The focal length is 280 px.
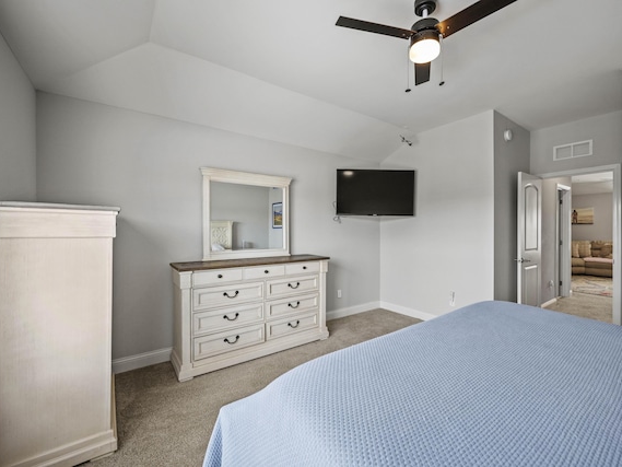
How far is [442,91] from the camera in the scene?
273 centimetres

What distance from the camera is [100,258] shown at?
1.66 metres

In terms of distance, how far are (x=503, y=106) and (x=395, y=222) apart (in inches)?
76.8

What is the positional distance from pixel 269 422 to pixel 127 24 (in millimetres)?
2416

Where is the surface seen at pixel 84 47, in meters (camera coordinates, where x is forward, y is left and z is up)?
(1.95, 1.50, 1.24)

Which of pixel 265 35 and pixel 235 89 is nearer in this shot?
pixel 265 35

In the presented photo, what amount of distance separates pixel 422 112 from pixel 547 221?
2900mm

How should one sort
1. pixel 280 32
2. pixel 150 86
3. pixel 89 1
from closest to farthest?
pixel 89 1
pixel 280 32
pixel 150 86

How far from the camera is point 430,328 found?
4.77 feet

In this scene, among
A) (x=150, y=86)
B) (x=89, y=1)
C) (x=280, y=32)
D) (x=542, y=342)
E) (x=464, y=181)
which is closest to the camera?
(x=542, y=342)

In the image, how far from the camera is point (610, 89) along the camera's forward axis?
2.55 metres

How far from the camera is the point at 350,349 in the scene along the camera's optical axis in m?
1.24

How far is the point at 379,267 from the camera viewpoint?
14.6 ft

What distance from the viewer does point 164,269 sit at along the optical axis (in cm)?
278

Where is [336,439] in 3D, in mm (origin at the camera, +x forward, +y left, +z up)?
(720, -67, -531)

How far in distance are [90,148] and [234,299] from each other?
1.77 metres

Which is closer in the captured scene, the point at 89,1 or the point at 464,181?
the point at 89,1

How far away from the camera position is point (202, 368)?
2.52 m

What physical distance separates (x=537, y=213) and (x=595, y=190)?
648 centimetres

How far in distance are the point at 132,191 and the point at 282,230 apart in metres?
1.58

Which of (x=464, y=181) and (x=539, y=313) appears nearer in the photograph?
(x=539, y=313)

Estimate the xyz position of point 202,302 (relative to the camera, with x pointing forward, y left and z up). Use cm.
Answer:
(254, 95, -61)

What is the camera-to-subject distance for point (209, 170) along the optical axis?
295 cm
